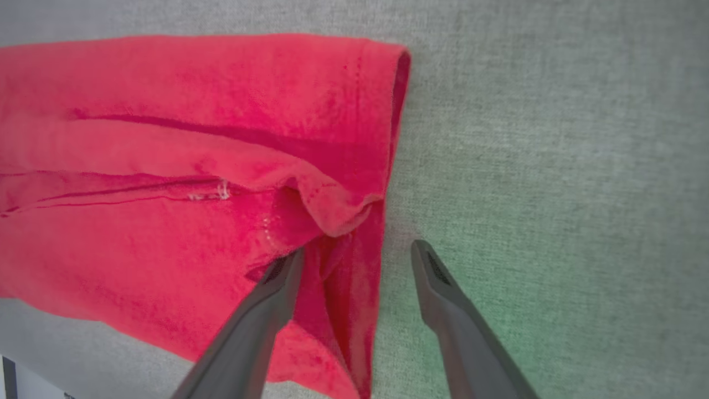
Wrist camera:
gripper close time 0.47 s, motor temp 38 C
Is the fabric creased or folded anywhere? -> Yes, it has several folds and creases.
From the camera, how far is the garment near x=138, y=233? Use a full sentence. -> By my estimate, the garment near x=138, y=233 is 143 mm from the camera.
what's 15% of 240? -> 36
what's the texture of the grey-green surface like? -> Woven, cloth-like weave
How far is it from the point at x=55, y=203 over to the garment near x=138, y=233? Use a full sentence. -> A straight line from the point at x=55, y=203 to the garment near x=138, y=233 would be 68 mm long.
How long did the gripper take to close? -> The gripper took 0.47 s to close.
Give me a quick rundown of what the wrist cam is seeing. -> A bright pinkish-red piece of fabric lies folded and rumpled on the left side of a grey-green, cloth-like surface. Two dark gripper fingers reach in from the bottom edge, with the left one over the fabric. The right side of the surface is clear.
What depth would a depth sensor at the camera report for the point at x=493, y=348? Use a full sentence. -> The point at x=493, y=348 lies at roughly 62 mm from the camera.
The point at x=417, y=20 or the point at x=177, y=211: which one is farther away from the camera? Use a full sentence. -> In this photo, of the point at x=417, y=20 and the point at x=177, y=211, the more distant one is the point at x=177, y=211.
